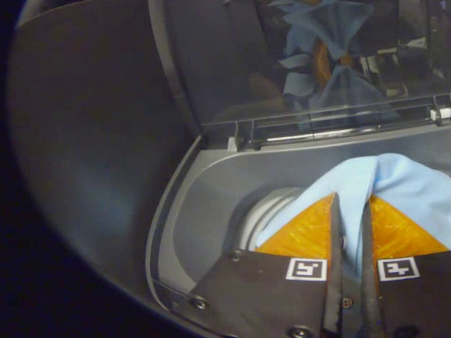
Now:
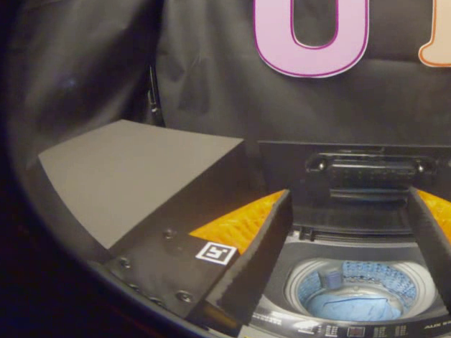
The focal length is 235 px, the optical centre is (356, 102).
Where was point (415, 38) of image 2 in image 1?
out of view
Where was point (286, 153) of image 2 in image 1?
out of view
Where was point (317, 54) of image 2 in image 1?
out of view
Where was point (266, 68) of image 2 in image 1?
out of view
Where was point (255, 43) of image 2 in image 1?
out of view
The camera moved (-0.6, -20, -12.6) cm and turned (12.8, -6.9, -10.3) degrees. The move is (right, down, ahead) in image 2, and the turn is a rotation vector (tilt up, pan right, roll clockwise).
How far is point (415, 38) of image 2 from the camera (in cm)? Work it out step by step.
Match in image 1: out of view, so can't triangulate
Depth: about 45.2 cm
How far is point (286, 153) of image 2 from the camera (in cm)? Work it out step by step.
Match in image 1: out of view, so can't triangulate
Depth: about 33.9 cm
